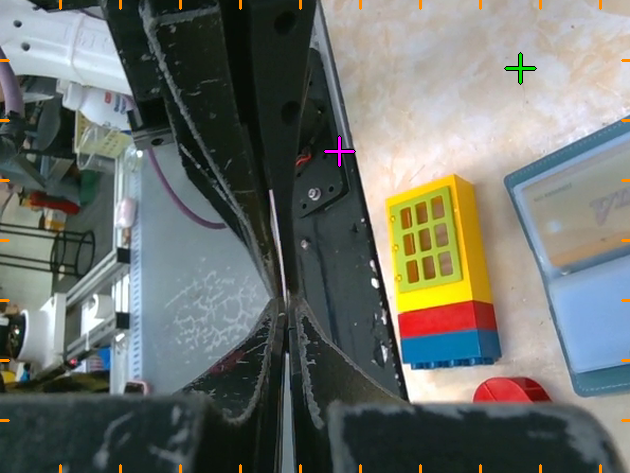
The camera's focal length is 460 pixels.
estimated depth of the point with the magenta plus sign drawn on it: 48 cm
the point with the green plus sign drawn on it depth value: 36 cm
